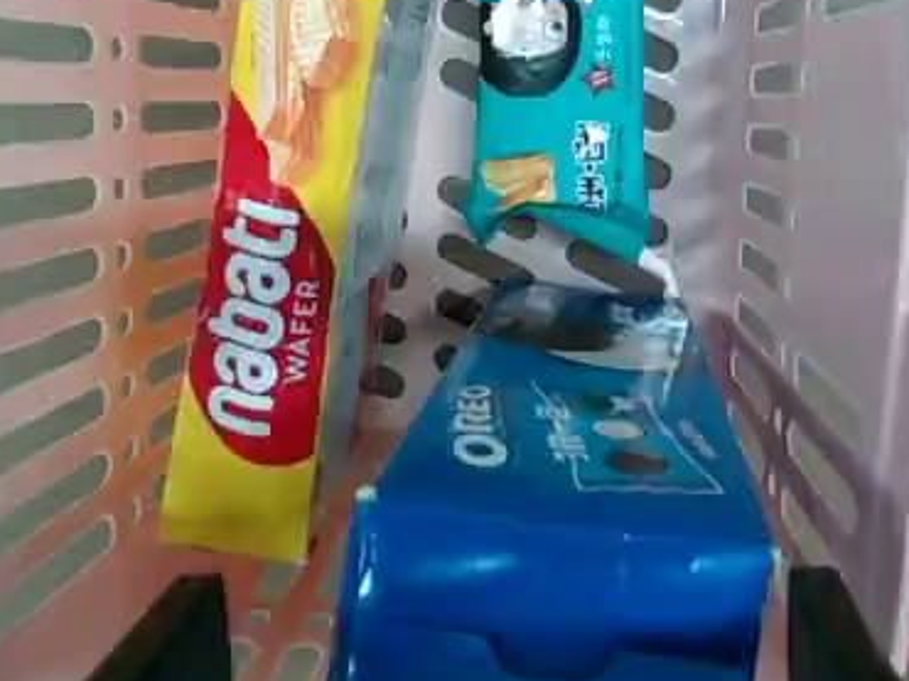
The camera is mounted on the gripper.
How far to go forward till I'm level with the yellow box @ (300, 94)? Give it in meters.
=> 0.056 m.
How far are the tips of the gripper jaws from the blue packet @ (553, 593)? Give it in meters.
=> 0.023 m.
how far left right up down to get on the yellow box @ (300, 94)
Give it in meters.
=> 0.049 m left, then 0.080 m up.
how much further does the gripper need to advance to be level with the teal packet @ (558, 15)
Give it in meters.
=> 0.115 m.
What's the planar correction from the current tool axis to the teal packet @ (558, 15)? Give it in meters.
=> 0.006 m right, then 0.103 m up.
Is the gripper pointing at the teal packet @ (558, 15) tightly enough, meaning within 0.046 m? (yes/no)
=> No.
